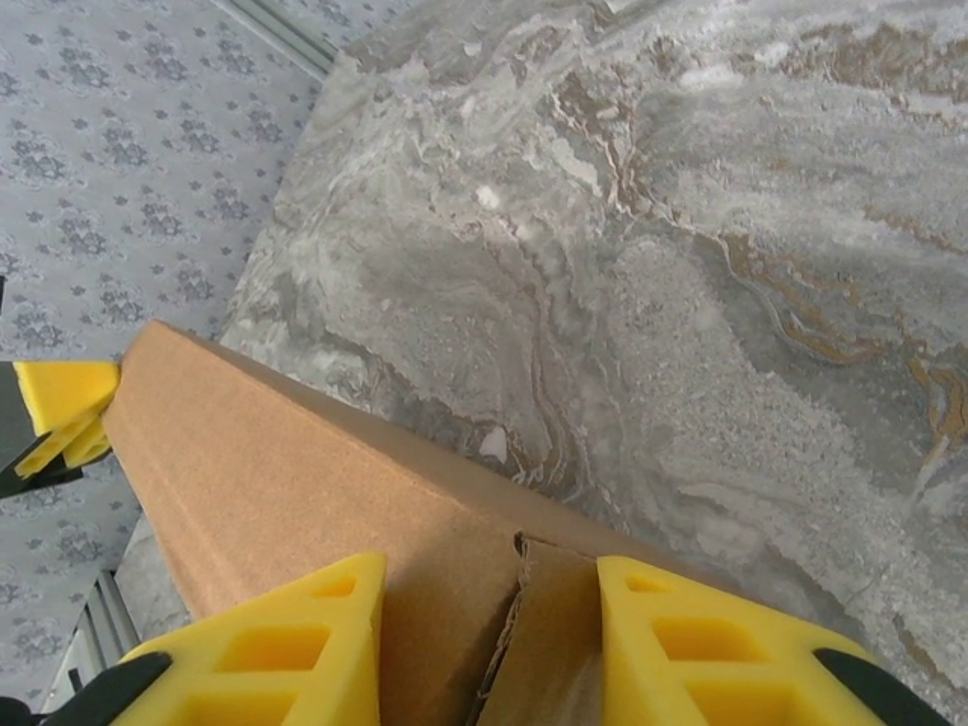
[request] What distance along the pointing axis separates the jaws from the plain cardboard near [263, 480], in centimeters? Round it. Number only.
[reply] 5
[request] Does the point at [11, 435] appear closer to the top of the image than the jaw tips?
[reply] yes
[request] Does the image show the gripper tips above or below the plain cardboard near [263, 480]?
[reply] below
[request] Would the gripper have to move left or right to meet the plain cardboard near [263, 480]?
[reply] left
